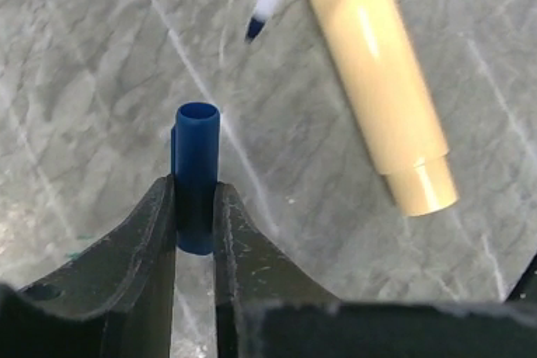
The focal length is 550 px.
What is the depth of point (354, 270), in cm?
24.1
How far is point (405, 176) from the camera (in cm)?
22.8
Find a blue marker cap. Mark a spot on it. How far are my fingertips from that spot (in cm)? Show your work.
Where the fingertips would meet: pixel (199, 195), depth ~ 14.9 cm
Blue marker cap: pixel (196, 157), depth ~ 13.6 cm
Forward = object depth - fingertip depth = 13.6 - 14.9 = -1.3 cm
Right of the fingertips ~ 0.0 cm
Down from the fingertips ~ -1.1 cm
Straight-line distance = sqrt(forward**2 + right**2 + down**2) = sqrt((-1.3)**2 + 0.0**2 + (-1.1)**2) = 1.7 cm
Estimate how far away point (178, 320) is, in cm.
22.7
